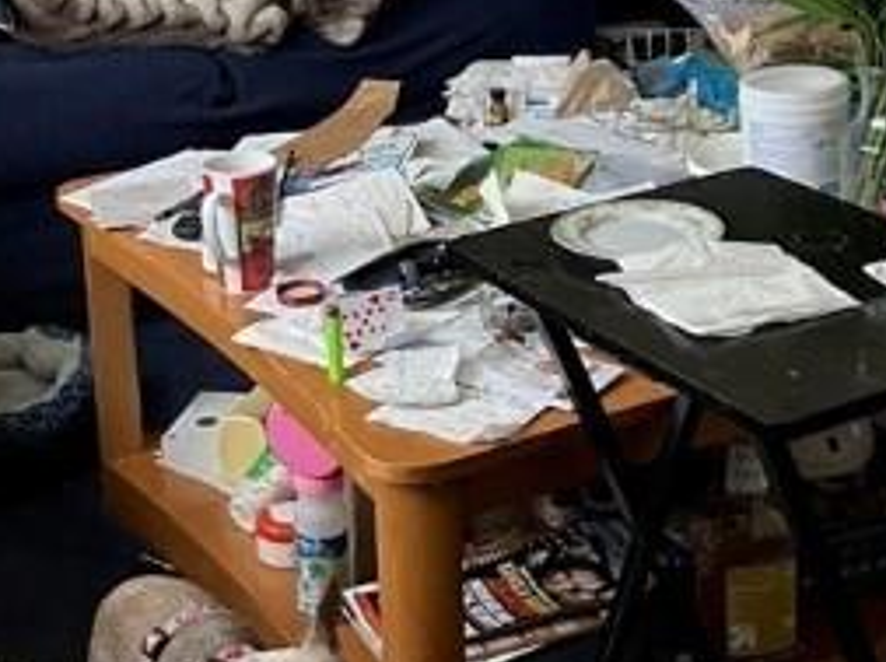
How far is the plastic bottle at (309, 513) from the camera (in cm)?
219.5
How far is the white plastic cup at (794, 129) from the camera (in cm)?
226.8
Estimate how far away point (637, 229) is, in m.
1.971
